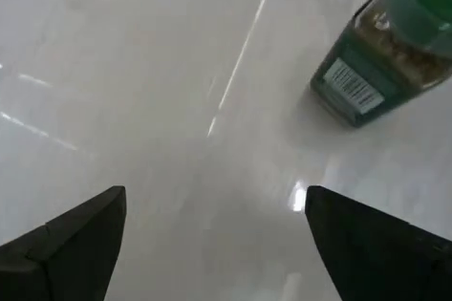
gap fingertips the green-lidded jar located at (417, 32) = 8.9cm
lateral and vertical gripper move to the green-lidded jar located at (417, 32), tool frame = 6.8cm right; 5.5cm up
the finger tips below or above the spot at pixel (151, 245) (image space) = above
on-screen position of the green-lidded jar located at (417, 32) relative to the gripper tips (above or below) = above
